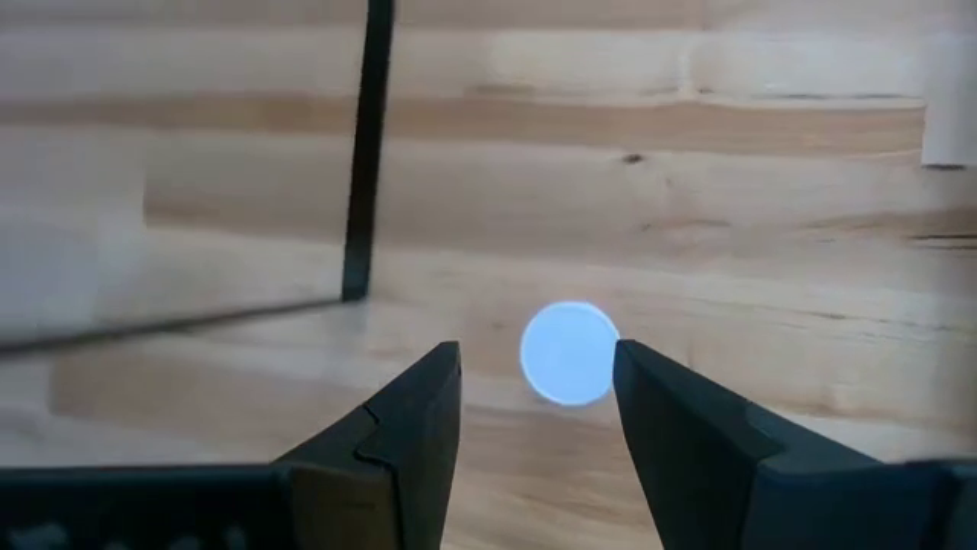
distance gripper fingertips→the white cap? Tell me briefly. 2 cm from the fingertips.
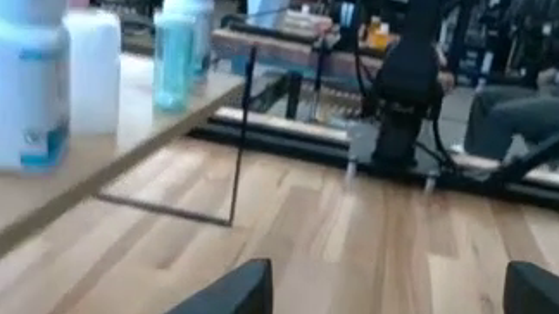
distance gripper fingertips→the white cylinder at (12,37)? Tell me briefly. 20 cm from the fingertips.
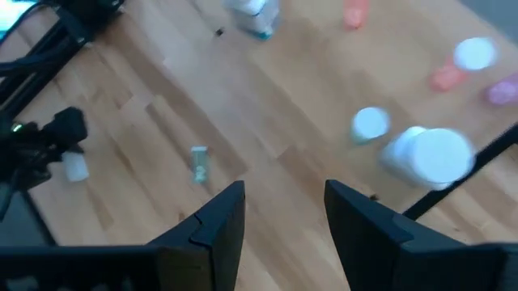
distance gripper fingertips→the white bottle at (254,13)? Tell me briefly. 21 cm from the fingertips.
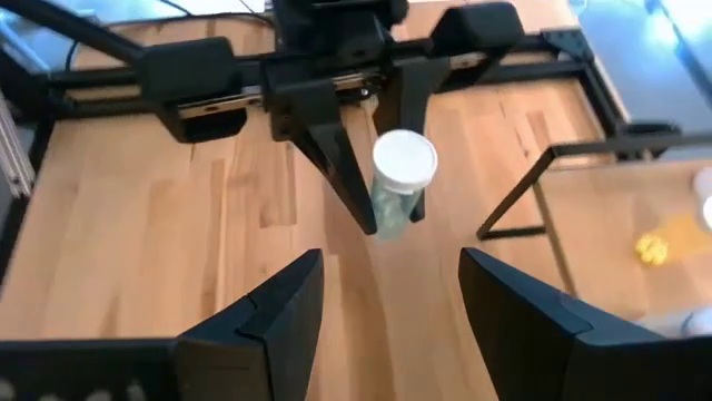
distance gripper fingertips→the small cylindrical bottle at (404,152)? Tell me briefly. 5 cm from the fingertips.
